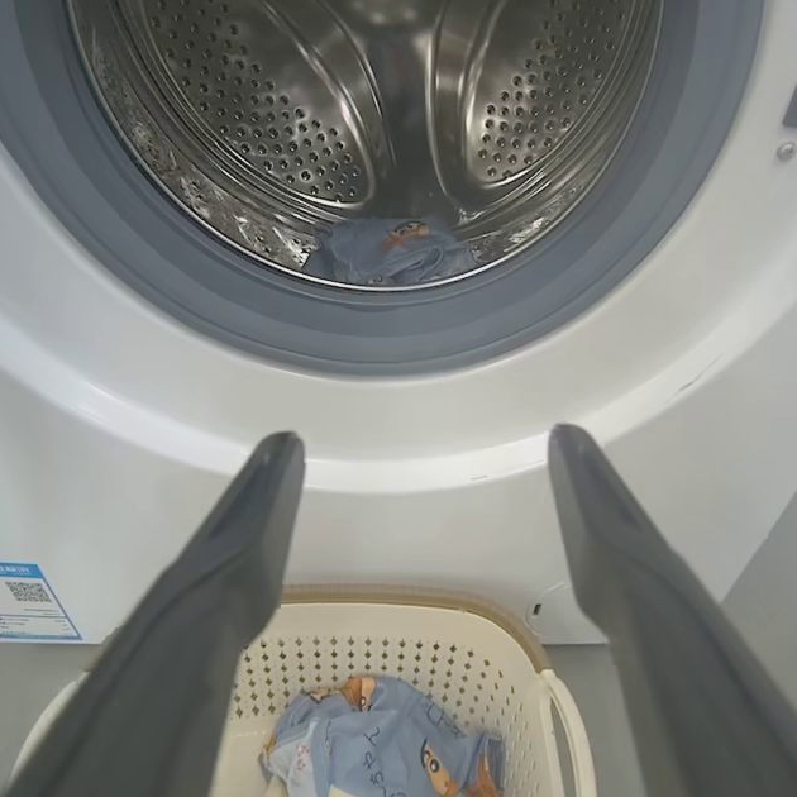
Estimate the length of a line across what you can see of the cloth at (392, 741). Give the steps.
Real size ~ 15.4 cm
Opposite edges: (268, 741), (500, 741)
Size in pixels = 500 - 268 = 232 px
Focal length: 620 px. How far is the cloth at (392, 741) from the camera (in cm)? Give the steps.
Depth = focal length * real size / size in pixels = 620 * 15.4 / 232 = 41.2 cm
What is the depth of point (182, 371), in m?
0.332
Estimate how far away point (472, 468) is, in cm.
37.5
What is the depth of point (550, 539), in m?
0.416
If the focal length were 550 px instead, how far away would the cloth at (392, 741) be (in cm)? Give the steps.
Depth = focal length * real size / size in pixels = 550 * 15.4 / 232 = 36.5 cm
